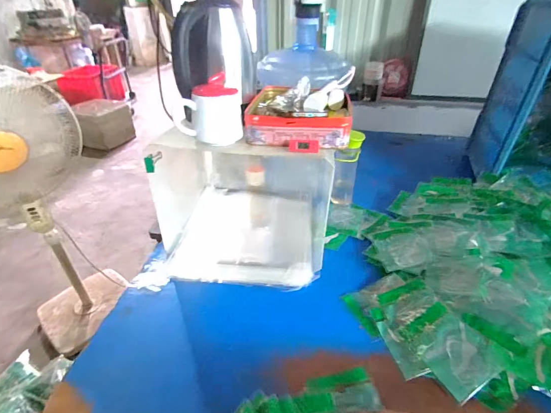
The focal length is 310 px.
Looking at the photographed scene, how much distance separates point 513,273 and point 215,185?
75.3 cm

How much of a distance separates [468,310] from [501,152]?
0.545 metres

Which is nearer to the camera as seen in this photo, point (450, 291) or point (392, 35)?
point (450, 291)

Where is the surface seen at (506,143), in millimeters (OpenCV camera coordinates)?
(632, -173, 845)

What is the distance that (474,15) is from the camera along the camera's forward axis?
1166mm

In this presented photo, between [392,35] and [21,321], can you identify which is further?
[21,321]

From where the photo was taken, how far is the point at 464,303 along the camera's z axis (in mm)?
567

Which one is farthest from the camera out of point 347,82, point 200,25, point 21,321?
point 21,321

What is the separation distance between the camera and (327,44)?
1343 mm

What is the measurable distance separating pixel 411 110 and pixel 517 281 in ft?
2.781

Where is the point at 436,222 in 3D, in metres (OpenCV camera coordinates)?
(0.401, 0.040, 0.773)

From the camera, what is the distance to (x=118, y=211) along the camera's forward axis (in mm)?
2145

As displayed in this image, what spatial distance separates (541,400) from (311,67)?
0.783 meters

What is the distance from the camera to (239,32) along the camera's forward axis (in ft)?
2.069

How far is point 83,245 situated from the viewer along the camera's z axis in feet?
5.995

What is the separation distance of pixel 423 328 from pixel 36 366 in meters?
1.508

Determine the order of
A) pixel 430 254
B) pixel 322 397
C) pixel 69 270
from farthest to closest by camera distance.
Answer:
1. pixel 69 270
2. pixel 430 254
3. pixel 322 397

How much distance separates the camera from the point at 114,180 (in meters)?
2.515

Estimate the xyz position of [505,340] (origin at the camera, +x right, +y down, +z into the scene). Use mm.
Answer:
(378, 220, 509)

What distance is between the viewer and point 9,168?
2.997ft

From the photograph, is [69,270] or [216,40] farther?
[69,270]

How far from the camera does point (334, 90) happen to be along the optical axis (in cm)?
73.4

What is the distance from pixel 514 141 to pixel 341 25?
82.7cm
